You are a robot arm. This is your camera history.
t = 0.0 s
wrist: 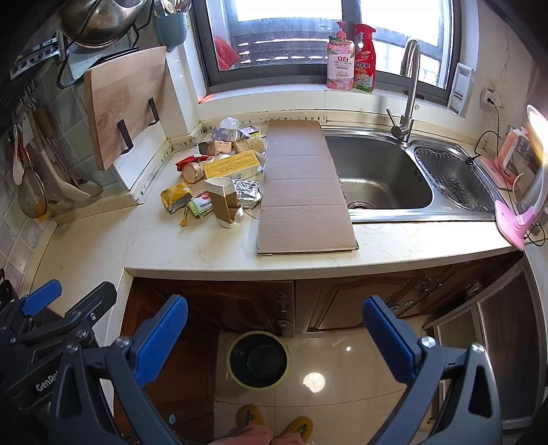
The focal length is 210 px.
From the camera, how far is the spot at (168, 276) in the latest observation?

About 356 mm

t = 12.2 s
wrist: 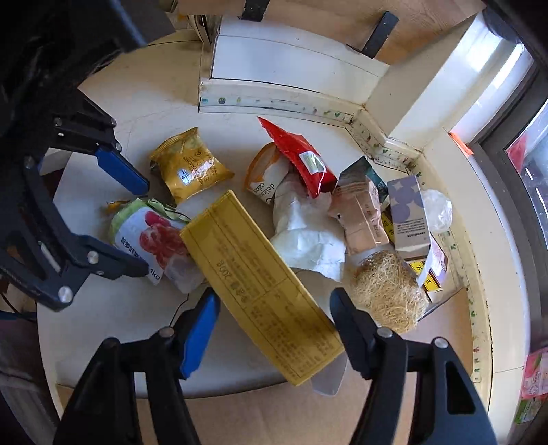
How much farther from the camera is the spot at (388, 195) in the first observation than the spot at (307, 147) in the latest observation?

492 mm

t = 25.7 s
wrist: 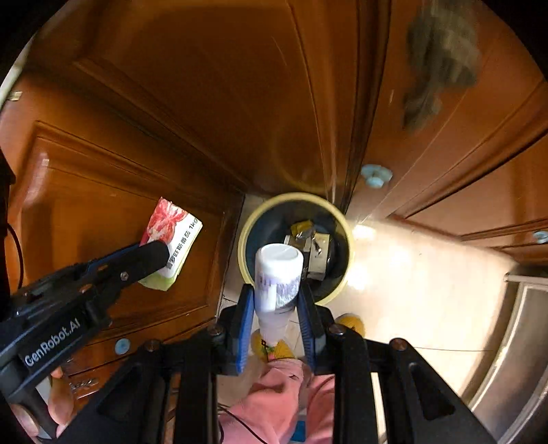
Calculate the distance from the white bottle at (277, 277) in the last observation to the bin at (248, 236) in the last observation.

About 362 mm

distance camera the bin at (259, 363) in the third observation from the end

About 863 mm

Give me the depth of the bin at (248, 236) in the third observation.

About 456 mm

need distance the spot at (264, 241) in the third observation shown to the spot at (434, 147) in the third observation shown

About 458 mm

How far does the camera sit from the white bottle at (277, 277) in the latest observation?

About 99 mm

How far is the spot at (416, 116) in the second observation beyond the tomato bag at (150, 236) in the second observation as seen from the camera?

About 102 mm

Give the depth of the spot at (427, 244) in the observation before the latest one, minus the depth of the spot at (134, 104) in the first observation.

-192 mm

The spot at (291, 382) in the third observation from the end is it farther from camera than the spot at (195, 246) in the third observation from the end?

Yep

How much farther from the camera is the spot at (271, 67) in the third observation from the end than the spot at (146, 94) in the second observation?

371 mm

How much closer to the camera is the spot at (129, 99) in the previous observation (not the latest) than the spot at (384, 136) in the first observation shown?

356 mm

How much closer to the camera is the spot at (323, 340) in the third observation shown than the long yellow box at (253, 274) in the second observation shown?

34 mm

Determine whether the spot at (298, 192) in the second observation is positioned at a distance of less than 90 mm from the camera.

Nope

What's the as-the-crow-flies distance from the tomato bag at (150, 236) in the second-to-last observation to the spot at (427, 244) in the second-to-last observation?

About 217 mm

